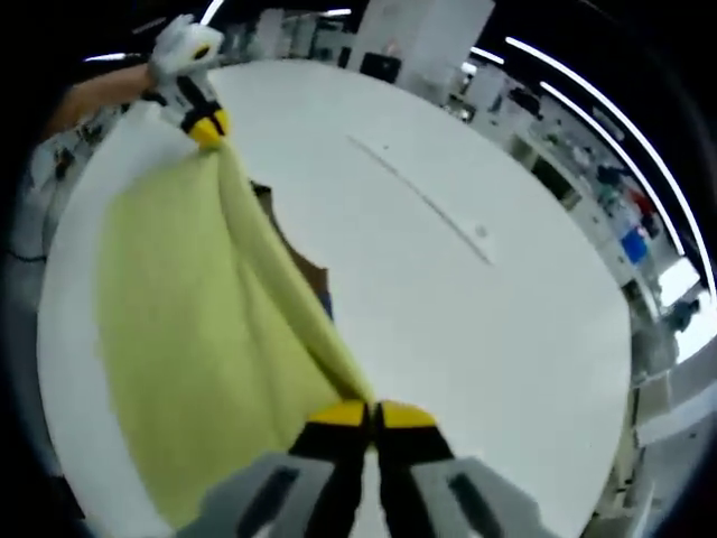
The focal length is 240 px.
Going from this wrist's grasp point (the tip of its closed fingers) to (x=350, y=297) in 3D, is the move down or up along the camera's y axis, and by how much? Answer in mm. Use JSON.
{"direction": "up", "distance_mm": 50}

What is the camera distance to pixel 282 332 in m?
0.130

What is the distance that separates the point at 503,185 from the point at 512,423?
45.0 cm

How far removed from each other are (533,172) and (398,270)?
3060mm

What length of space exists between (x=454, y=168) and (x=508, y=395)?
0.366 meters

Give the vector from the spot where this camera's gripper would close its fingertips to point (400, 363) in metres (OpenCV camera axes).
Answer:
(0.012, -0.003, 0.033)

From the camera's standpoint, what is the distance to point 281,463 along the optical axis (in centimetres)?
5.3

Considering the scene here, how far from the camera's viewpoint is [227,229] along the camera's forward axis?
15.9cm

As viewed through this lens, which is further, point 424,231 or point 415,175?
point 415,175

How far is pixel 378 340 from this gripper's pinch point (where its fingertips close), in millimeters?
43

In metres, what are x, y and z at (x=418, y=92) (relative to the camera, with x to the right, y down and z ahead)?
(0.542, -2.144, 1.826)

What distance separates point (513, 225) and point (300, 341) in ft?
1.169

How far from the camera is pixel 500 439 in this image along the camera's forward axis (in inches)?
5.67

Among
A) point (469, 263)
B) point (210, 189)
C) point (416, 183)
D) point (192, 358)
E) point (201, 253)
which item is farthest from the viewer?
point (416, 183)

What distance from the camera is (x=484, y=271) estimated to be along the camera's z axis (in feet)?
0.772

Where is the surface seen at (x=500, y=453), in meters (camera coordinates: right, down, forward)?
(0.109, 0.135, 0.138)

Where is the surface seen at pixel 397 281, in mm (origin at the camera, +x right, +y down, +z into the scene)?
(24, -7, 196)

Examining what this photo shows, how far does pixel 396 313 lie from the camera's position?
180 mm

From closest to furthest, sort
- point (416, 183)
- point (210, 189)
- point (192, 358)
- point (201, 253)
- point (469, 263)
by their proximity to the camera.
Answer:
point (192, 358) < point (201, 253) < point (210, 189) < point (469, 263) < point (416, 183)

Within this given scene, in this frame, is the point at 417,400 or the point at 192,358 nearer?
the point at 192,358

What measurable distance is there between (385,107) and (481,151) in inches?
11.03

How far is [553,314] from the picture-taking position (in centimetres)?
24.1

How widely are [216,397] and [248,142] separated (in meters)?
0.327

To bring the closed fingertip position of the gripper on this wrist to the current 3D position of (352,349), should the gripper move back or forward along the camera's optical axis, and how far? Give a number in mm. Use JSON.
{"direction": "forward", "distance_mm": 29}

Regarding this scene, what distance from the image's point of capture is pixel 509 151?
1.618m

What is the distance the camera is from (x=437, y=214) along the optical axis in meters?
0.264

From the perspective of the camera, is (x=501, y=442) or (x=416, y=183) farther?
(x=416, y=183)
